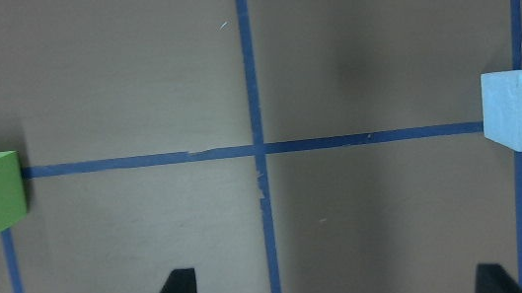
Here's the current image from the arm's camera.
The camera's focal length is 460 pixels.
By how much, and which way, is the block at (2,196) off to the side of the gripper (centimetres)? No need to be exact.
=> 26 left
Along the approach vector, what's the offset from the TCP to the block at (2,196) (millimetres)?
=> 210
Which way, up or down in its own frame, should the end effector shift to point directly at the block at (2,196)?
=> down
